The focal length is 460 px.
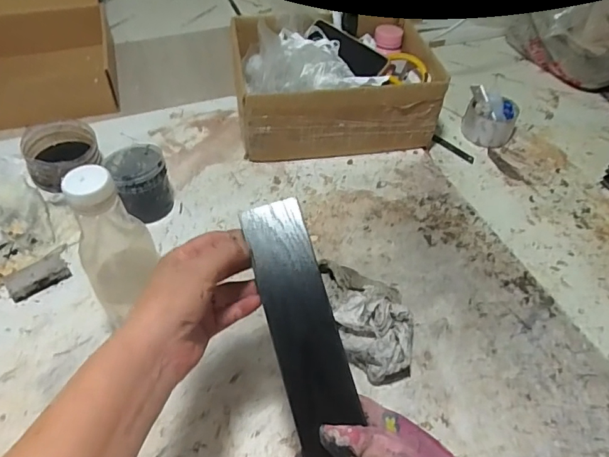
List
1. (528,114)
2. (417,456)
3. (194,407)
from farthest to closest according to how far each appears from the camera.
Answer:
1. (528,114)
2. (194,407)
3. (417,456)

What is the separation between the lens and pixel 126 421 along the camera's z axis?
0.268 m

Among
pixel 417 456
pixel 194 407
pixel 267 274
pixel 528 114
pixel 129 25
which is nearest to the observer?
pixel 417 456

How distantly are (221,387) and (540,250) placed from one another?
486 mm

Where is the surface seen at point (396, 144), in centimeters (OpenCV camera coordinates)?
(15.5, -14.3, 78.0)

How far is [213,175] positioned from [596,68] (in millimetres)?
774

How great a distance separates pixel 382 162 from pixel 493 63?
48.0cm

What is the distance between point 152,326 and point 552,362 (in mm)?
464

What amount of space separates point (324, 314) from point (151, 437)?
253 mm

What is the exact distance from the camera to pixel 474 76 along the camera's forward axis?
0.990 meters

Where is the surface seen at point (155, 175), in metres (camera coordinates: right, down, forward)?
(-0.200, -0.071, 0.619)

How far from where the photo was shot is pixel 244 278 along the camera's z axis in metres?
0.378

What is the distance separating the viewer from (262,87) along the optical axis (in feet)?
2.271

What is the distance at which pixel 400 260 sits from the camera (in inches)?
24.71

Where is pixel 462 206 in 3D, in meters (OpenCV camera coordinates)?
(0.242, -0.034, 0.708)

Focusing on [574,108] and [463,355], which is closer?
[463,355]

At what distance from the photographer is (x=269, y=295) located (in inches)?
14.07

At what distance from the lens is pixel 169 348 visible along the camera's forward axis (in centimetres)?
29.0

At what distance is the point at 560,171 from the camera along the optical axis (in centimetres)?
79.9

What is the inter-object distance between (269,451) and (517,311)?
346 mm

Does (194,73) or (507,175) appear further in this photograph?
(194,73)

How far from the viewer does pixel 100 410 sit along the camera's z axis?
26.0 centimetres

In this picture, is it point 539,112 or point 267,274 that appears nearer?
point 267,274
